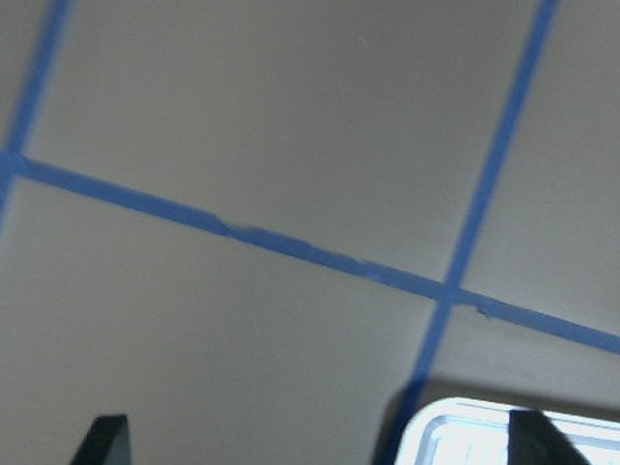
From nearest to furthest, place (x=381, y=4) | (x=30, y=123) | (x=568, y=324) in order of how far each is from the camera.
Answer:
(x=30, y=123) < (x=381, y=4) < (x=568, y=324)

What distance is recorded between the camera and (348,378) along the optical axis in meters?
0.343

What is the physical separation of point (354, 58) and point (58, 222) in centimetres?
17.1

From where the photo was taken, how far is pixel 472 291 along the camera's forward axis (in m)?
0.347

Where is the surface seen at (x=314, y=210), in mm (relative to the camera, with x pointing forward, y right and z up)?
(324, 2, 12)

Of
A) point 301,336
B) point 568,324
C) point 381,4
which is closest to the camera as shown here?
point 381,4

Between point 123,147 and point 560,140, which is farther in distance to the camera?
point 560,140

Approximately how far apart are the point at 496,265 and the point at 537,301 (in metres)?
0.033

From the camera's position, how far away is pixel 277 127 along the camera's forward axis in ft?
1.030

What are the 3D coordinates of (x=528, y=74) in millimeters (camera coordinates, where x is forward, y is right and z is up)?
(333, 115, 84)

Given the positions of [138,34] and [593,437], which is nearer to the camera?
[138,34]

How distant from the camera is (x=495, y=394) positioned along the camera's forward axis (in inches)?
14.12

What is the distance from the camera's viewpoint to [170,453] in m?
0.332

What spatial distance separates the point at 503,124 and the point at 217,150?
152 mm

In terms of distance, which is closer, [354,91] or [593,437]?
[354,91]

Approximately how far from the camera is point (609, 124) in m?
0.345

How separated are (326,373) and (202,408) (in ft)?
0.225

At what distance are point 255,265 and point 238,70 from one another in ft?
0.328

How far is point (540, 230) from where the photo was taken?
34.8 cm

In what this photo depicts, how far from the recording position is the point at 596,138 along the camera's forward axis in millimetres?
345

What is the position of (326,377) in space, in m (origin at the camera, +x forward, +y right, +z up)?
(0.340, 0.009, -0.078)

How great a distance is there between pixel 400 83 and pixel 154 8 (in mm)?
129

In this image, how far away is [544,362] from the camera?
361 millimetres
